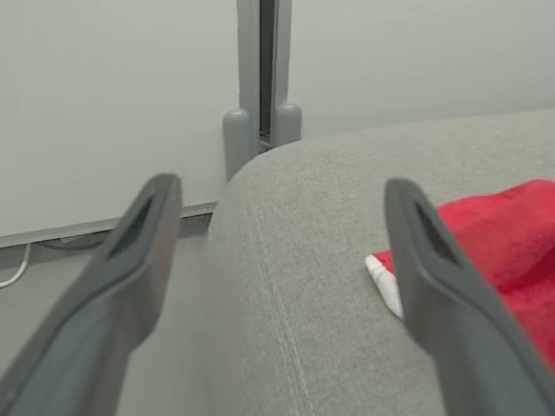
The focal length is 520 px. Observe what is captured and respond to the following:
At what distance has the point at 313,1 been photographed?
2.201ft

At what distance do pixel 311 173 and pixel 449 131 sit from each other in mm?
148

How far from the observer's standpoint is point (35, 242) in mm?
863

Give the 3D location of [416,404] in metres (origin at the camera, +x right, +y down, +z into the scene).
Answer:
(0.066, 0.093, 0.249)

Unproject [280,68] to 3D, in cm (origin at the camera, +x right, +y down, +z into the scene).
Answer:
(0.3, -19.9, 72.0)

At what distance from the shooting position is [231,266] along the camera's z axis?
388 millimetres

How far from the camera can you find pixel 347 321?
0.964ft

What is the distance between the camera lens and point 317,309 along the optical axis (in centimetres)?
30.8

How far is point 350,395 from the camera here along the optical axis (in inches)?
10.36

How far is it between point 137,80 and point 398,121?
0.416 metres

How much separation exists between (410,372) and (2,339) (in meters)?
0.634

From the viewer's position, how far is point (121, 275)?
0.080 metres

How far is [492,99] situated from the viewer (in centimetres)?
84.4

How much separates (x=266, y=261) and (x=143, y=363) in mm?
405

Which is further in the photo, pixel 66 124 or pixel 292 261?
pixel 66 124

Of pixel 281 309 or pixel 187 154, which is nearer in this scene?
pixel 281 309

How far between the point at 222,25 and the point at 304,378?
509mm

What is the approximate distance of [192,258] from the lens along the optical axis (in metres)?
0.837

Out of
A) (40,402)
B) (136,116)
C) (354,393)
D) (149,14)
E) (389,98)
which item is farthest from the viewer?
(389,98)

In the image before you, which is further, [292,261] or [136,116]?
[136,116]

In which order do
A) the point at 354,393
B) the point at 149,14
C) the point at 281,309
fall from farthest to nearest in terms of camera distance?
the point at 149,14, the point at 281,309, the point at 354,393

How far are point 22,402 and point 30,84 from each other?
662 millimetres

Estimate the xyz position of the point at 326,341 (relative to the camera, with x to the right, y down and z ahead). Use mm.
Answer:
(27, 73, 289)
